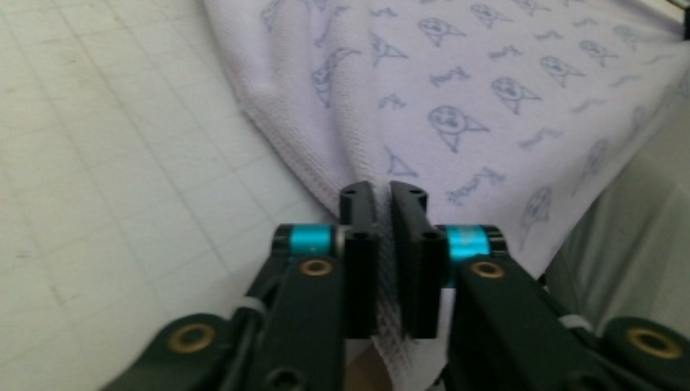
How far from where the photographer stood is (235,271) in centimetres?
10.9

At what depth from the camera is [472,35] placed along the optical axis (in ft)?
0.706

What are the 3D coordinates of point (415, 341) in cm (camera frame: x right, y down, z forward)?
(1.8, 3.7, 8.9)

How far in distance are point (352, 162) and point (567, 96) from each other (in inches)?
6.06

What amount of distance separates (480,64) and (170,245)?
0.182 m

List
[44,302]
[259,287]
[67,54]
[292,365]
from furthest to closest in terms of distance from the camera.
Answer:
[67,54] > [44,302] > [259,287] > [292,365]

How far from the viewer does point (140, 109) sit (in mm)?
136

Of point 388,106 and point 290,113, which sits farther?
point 388,106

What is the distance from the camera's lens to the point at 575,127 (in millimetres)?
180

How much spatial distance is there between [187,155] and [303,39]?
7.7cm

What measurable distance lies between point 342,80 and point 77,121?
100 mm

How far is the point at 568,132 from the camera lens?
0.177m

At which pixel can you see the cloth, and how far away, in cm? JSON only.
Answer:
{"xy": [489, 82], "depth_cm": 19.0}

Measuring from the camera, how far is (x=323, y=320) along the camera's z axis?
5.6 cm

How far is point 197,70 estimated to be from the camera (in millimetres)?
155

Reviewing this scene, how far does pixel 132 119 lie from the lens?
0.436 ft

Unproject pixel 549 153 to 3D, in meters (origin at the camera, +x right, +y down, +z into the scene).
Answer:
(0.095, -0.019, 0.164)

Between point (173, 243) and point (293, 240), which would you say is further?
point (173, 243)
